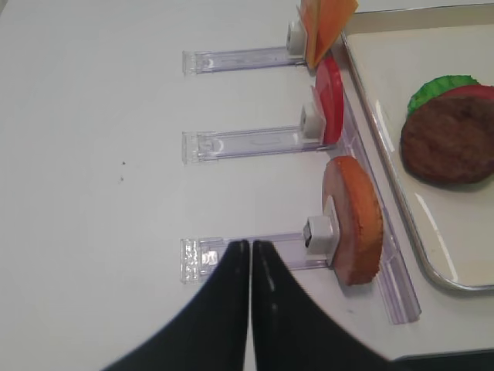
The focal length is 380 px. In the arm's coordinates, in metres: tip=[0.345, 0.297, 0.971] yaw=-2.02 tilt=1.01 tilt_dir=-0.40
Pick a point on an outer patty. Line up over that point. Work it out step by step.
Outer patty: at (448, 134)
Spot straight below the gripper: (267, 362)
Offset right in the picture ≈ 0.162 m
Offset up in the picture ≈ 0.164 m
Picture right, in the arm's axes = (cos(yaw), sin(yaw)) = (cos(-2.02), sin(-2.02)) = (-0.434, -0.901)
Picture up, in the arm's axes = (-sin(yaw), cos(yaw)) = (0.901, -0.434)
Move = offset right · picture right + offset up · picture up = 0.162 · (-0.434, -0.901) + 0.164 · (0.901, -0.434) = (0.077, -0.217) m
Target = tip + move = (0.345, 0.297) + (0.077, -0.217) = (0.422, 0.080) m
Length of the move = √(0.077² + (-0.217)²) = 0.230 m
Lined up to begin with (within 0.02 m)? 0.230 ≥ 0.02, so no
